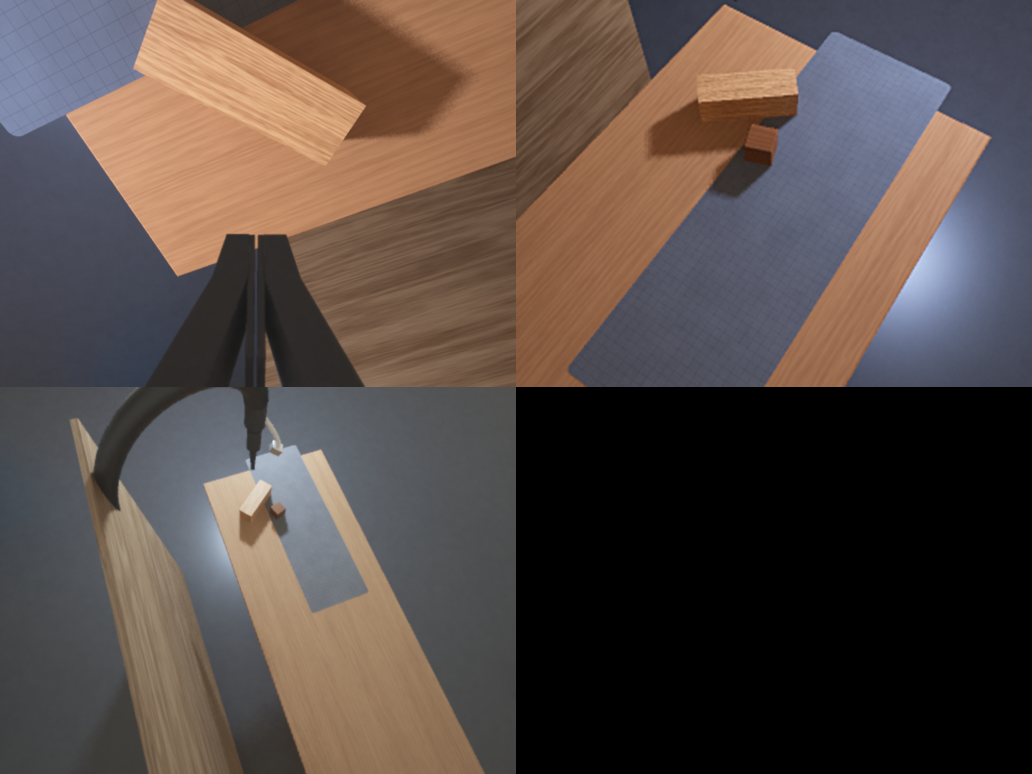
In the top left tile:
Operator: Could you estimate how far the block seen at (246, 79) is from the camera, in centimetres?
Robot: Approx. 23.8 cm.
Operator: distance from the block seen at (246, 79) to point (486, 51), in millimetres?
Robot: Approx. 201 mm.
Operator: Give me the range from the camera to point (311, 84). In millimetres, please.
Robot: Approx. 240 mm.
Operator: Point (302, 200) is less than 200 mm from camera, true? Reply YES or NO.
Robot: NO.
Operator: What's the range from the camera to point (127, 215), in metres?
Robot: Approx. 1.358 m.
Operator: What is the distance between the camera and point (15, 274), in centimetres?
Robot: Approx. 148.3 cm.
